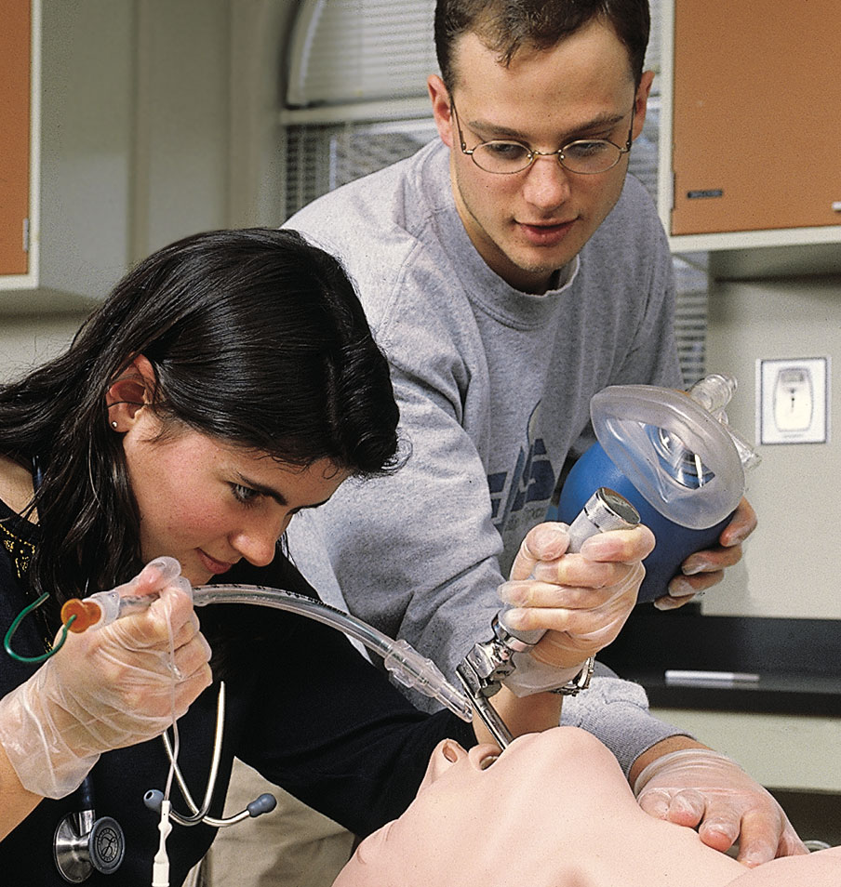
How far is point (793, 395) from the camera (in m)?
2.740
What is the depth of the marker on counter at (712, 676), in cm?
241.6
